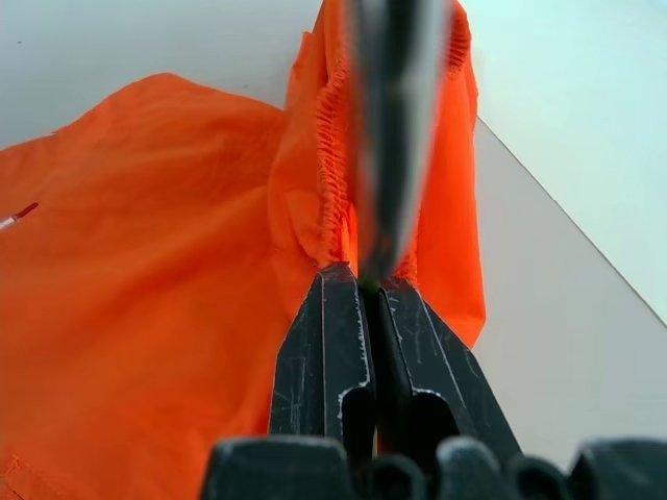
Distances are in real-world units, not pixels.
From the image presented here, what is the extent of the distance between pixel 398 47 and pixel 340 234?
0.042 meters

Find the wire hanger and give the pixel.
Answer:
(390,135)

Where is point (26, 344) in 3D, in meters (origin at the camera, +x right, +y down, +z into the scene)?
(-0.124, 0.039, 0.168)

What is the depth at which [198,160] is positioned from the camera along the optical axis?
0.208 meters

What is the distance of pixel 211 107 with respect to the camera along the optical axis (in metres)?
0.222

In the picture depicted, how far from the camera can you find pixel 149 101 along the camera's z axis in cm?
22.2

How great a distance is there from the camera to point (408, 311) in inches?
2.77

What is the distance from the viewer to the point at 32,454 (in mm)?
148

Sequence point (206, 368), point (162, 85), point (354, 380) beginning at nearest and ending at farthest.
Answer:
point (354, 380)
point (206, 368)
point (162, 85)

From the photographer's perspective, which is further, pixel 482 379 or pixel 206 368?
pixel 206 368

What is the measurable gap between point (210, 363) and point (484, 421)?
5.25 inches

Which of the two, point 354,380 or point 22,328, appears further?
point 22,328

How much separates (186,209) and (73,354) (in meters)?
0.078

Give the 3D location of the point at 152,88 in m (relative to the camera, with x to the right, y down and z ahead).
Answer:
(-0.100, -0.093, 0.234)

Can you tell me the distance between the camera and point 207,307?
0.179m

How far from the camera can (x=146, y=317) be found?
174mm

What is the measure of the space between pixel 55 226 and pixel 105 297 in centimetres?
4.7

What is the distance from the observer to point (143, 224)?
7.63 inches
